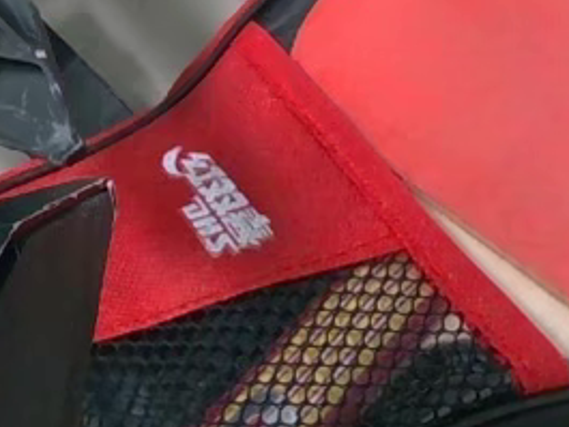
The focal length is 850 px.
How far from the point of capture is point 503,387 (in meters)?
0.189

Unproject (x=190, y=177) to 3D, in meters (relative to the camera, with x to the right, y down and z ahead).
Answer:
(-0.024, -0.010, 0.219)

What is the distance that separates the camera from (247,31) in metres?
0.240

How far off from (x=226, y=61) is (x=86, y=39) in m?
0.065

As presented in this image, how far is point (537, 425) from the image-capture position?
0.186 meters

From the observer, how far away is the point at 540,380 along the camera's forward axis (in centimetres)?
18.9

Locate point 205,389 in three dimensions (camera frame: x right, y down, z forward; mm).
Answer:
(-18, 39, 195)

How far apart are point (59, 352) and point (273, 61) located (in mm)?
156

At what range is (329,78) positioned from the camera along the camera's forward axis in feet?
0.777

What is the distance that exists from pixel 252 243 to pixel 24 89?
7.2 cm

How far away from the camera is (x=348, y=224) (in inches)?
8.25

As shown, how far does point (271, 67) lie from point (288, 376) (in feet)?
0.274

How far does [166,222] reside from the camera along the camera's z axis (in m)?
0.213

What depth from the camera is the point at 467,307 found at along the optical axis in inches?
7.79

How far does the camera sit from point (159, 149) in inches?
8.81

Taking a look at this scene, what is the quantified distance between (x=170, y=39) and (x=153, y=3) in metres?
0.018

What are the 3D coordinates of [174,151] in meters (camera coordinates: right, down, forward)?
(-0.029, -0.017, 0.223)
